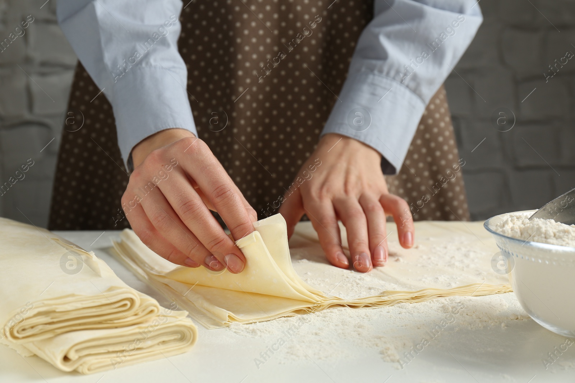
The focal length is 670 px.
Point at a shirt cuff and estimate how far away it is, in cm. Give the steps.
Location: (378, 116)
Edge pixels: (343, 87), (410, 144)
Size in pixels = √((410 - 343)² + (144 - 87)²) = 88 px
Actual size ≈ 10.5 cm
Depth = focal length · actual size / size in pixels = 670 · 10.5 / 88 = 79.9 cm
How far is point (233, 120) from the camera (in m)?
0.869
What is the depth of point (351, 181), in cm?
74.4
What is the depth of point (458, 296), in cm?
56.8
